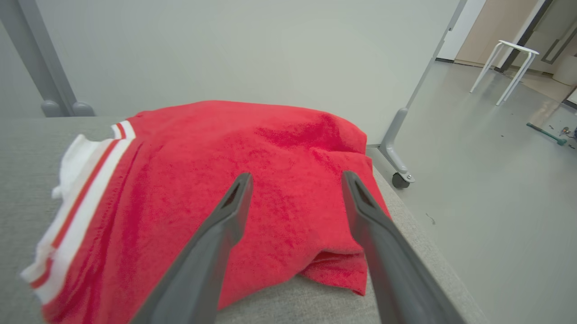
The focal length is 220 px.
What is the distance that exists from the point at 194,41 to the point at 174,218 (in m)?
0.488

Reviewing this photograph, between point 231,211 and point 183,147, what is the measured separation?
0.325 feet

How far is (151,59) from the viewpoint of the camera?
0.490m

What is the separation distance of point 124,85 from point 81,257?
53.8 centimetres

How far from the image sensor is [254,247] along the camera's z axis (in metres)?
0.136

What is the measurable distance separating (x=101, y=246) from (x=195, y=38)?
19.70 inches

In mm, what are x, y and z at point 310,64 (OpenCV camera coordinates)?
(59, -259, 595)

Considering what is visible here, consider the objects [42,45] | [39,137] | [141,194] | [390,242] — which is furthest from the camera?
[42,45]

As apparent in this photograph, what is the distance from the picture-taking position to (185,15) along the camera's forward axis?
454mm

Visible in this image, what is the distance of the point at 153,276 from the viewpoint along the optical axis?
121 millimetres

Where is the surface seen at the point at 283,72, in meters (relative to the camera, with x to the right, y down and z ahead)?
(-0.014, -0.234, 0.591)

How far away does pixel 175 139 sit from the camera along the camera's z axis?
0.550 feet

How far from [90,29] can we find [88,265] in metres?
0.531

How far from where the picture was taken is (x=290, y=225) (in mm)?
147

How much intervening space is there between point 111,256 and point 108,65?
1.747ft

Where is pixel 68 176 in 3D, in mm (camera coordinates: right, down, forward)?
(-131, 9, 128)

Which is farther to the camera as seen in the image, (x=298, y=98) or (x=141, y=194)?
(x=298, y=98)

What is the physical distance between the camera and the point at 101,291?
108 millimetres

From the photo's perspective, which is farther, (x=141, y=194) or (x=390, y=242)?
(x=141, y=194)

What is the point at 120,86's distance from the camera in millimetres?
506

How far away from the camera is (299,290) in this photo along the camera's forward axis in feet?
0.532

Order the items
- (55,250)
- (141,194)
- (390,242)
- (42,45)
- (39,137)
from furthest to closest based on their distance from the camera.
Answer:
(42,45) > (39,137) > (141,194) > (55,250) > (390,242)

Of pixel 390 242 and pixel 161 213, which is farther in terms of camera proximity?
pixel 161 213
